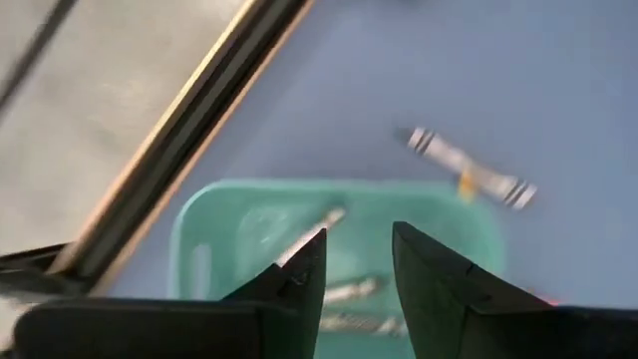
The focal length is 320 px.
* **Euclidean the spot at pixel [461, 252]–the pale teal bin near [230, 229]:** 5.6 inches.
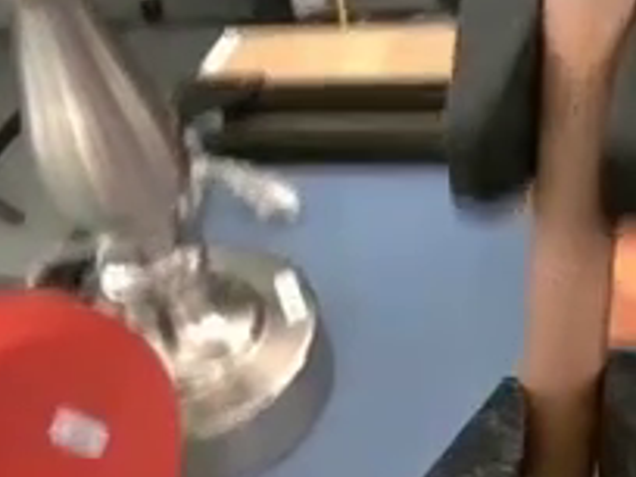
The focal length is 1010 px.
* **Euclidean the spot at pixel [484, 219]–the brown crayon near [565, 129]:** 18.1 inches.
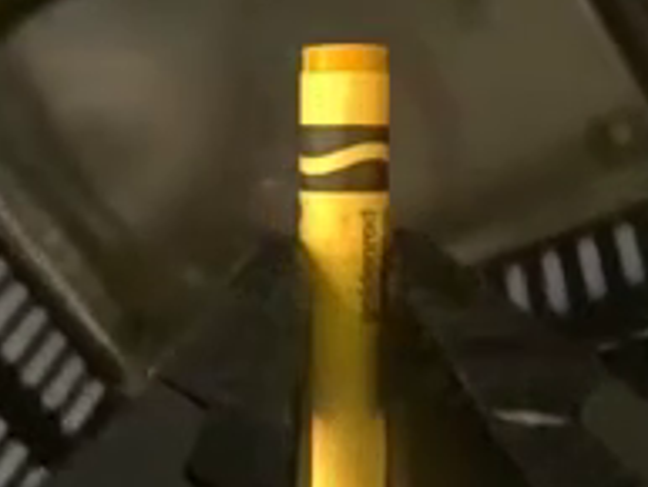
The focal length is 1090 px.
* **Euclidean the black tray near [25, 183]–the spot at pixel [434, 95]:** 3.4 inches.
